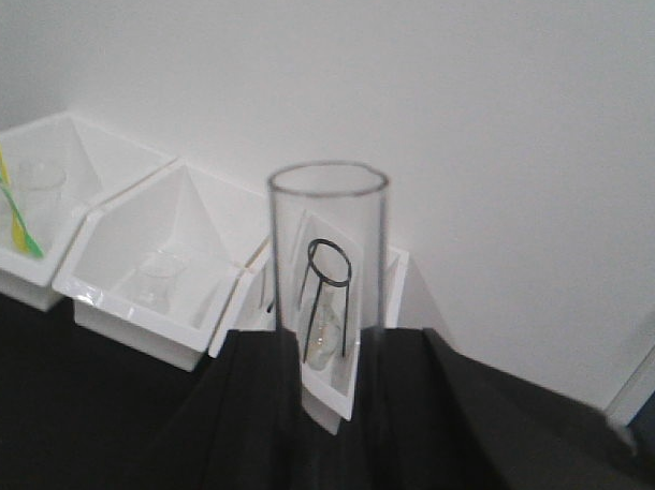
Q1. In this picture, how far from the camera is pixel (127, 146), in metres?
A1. I'd estimate 0.666 metres.

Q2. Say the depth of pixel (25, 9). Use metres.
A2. That's 0.627 metres.

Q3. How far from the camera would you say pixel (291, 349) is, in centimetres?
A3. 10.9 centimetres from the camera.

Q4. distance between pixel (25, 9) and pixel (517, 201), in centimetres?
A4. The distance is about 61.7 centimetres.

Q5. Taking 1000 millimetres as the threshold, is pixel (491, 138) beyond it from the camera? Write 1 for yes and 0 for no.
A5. 0

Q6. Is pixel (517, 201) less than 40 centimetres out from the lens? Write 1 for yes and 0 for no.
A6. 0

